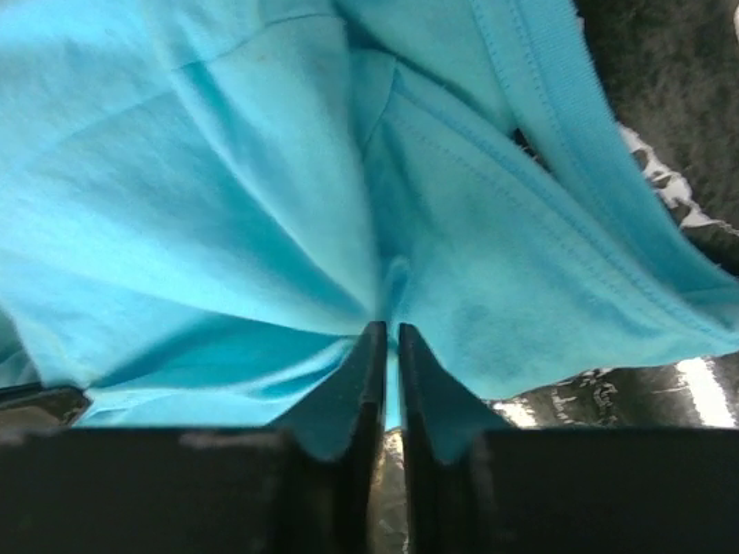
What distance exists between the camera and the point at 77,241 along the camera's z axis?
171 mm

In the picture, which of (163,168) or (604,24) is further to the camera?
(163,168)

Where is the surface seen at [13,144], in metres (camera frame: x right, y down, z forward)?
(-0.106, -0.040, 0.164)

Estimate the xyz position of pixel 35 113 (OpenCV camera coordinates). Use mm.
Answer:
(-97, -47, 159)

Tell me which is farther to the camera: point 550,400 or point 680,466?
point 550,400

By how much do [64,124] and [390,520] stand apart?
216mm

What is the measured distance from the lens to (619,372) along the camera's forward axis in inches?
7.28

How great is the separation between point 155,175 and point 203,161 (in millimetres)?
15

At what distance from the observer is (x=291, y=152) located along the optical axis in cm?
14.0

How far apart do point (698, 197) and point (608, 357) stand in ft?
0.173

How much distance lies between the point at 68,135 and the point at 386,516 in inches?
8.25

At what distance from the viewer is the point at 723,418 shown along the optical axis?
18.4 cm

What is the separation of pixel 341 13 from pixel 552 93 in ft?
0.192

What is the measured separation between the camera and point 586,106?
0.448 feet

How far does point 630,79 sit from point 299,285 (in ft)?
0.349

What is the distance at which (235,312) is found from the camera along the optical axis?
0.171 meters

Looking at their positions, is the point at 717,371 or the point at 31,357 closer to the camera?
the point at 717,371

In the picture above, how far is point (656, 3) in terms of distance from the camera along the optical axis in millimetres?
126

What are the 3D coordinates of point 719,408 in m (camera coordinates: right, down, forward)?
(0.122, 0.046, 0.182)

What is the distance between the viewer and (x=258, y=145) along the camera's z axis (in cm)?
14.1

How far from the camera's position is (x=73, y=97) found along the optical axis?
0.508 feet

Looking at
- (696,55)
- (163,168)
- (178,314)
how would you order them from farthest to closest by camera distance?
(178,314)
(163,168)
(696,55)

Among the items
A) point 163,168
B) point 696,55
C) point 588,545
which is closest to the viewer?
point 588,545
